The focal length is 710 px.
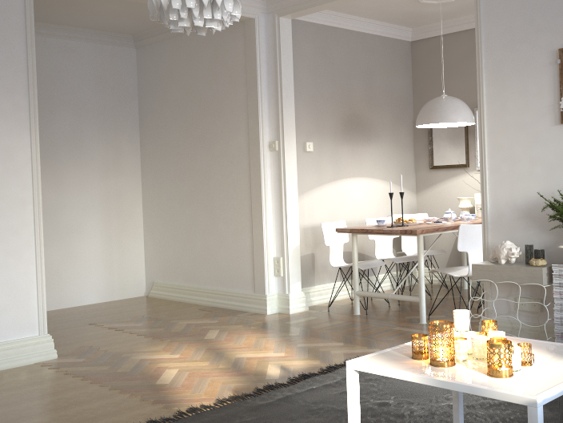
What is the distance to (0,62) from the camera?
473 cm

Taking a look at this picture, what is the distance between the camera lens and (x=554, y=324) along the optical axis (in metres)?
4.49

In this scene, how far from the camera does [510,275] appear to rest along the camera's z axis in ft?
14.3

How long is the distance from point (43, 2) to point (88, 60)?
3.82 feet

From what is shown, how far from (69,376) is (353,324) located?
2.24 meters

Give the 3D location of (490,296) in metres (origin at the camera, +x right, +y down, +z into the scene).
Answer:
(1.43, 0.58, 4.80)

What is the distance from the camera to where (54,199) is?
7.07 meters

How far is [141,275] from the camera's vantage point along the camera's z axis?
774cm

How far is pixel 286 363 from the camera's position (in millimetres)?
4520

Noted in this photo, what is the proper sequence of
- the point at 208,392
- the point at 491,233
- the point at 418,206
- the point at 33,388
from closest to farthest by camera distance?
1. the point at 208,392
2. the point at 33,388
3. the point at 491,233
4. the point at 418,206

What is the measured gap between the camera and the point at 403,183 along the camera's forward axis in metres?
7.67

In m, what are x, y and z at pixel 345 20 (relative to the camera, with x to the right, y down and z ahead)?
(0.64, -1.89, 6.96)

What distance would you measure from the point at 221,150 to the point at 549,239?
3256 mm

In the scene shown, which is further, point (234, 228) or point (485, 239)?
point (234, 228)

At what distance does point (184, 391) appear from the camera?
13.1 feet

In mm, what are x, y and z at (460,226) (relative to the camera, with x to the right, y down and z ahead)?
(1343, 111, 5288)

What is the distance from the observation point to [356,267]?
6064 mm

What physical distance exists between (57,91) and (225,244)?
2.28 metres

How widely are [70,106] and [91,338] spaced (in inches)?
105

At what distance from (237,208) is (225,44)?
1525 millimetres

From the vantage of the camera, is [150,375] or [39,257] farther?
[39,257]

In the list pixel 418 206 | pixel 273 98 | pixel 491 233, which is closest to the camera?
pixel 491 233

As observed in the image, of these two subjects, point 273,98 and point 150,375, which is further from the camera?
point 273,98
